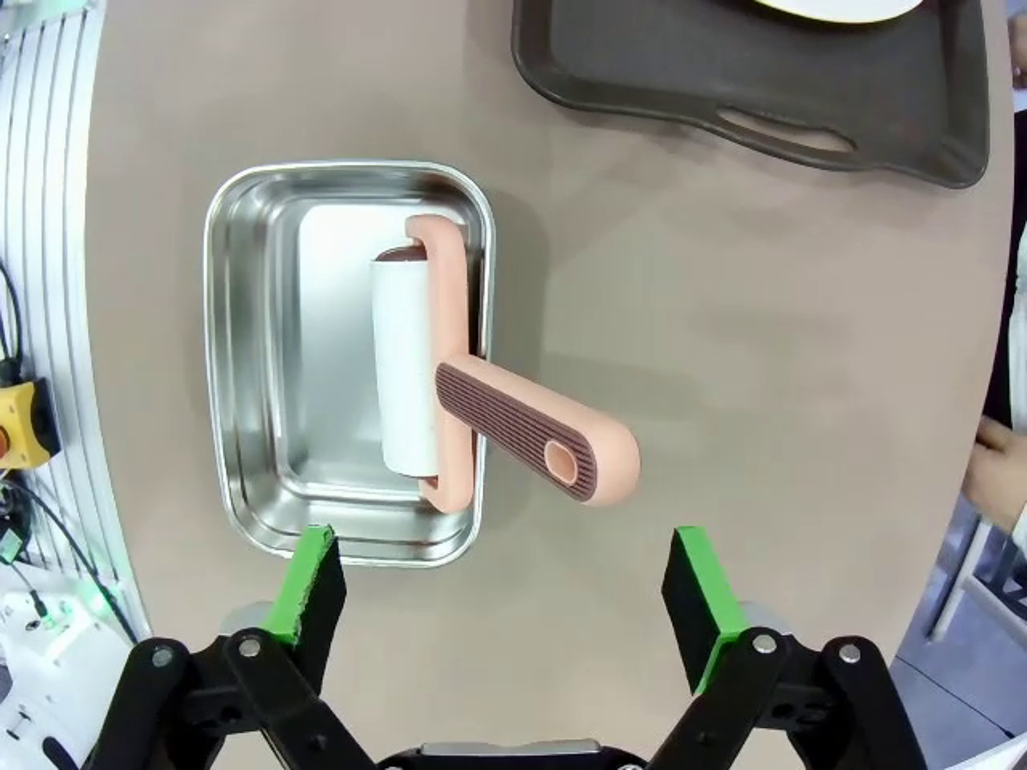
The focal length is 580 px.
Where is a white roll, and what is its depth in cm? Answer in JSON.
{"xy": [401, 308], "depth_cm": 24.3}
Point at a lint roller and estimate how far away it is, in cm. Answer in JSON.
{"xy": [440, 393], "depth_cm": 24.3}
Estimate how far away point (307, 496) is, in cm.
30.7
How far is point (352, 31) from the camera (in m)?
0.250
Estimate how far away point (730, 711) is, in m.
0.075
